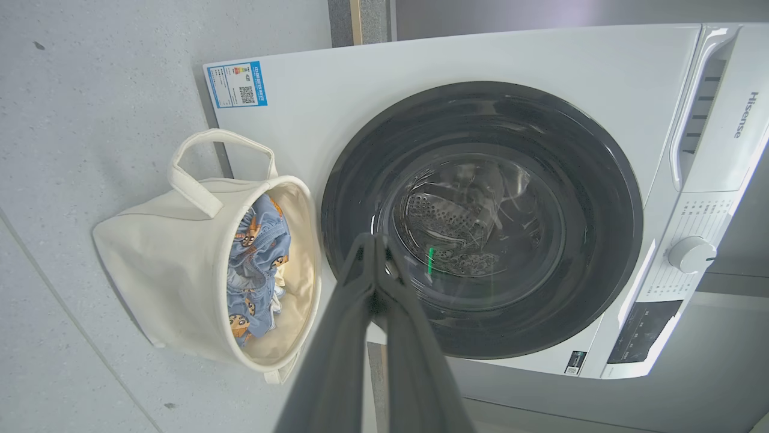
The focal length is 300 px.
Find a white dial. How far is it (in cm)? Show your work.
Pixel: (691, 254)
Endpoints: (680, 271), (701, 237)
Span in pixels = √((701 − 680)² + (271 − 237)²) = 40 px
Actual span ≈ 6.0 cm
Depth = focal length × actual span / span in pixels = 300 × 6.0 / 40 = 45.0 cm
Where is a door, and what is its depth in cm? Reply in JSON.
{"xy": [481, 217], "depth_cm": 50.9}
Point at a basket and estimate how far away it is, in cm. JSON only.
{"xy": [156, 270], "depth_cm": 32.9}
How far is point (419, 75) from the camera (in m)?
0.392
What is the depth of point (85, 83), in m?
0.340
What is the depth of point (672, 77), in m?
0.336
